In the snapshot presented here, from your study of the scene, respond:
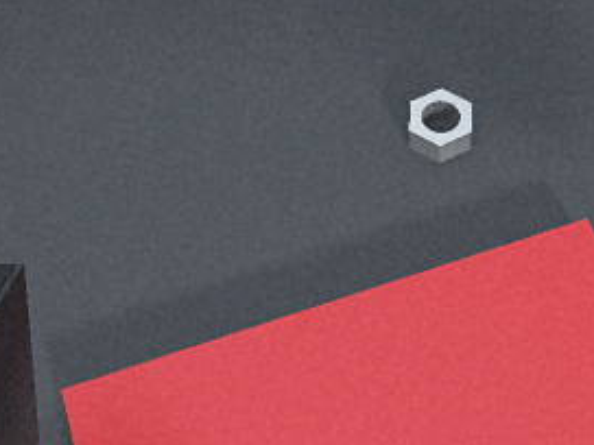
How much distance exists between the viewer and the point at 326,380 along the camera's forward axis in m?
0.182

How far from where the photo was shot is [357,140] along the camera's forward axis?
20.9 cm

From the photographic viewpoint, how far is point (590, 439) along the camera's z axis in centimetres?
17.4

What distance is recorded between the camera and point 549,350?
18.1cm

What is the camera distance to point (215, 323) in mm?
194

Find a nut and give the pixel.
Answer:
(440, 110)
